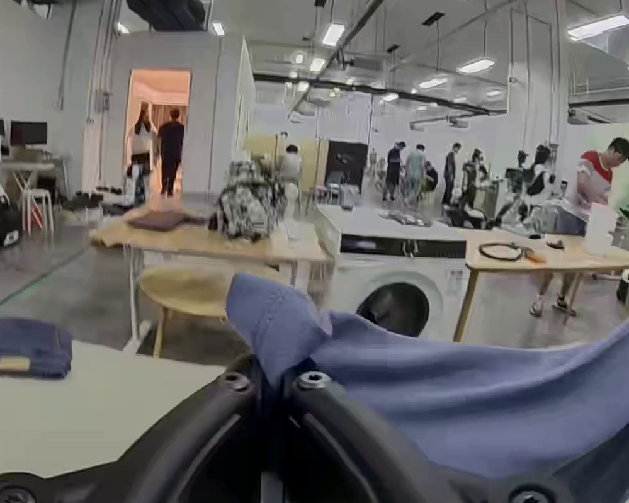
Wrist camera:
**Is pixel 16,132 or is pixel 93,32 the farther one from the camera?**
pixel 93,32

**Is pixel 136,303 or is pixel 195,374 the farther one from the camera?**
pixel 136,303

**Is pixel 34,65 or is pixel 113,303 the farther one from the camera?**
pixel 34,65

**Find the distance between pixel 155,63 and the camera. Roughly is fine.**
17 ft

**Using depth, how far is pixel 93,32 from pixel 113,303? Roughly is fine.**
16 ft

